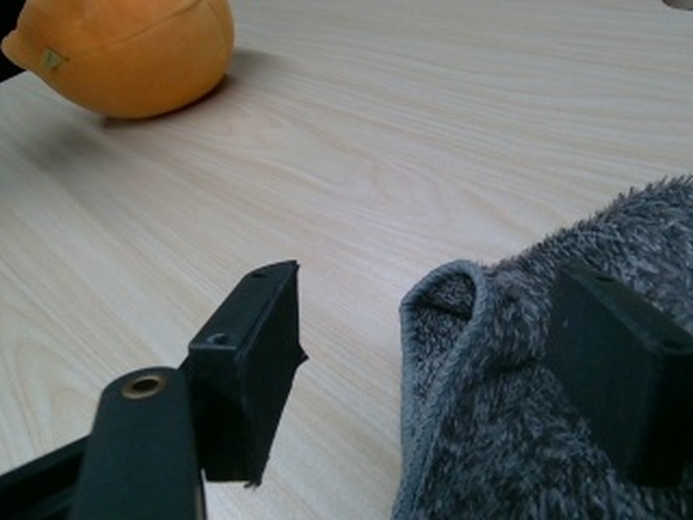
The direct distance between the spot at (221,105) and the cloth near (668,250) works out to 13 inches.
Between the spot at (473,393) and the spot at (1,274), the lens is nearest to the spot at (473,393).
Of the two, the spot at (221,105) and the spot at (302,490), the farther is the spot at (221,105).
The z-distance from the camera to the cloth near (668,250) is 5 inches.
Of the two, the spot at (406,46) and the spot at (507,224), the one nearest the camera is the spot at (507,224).
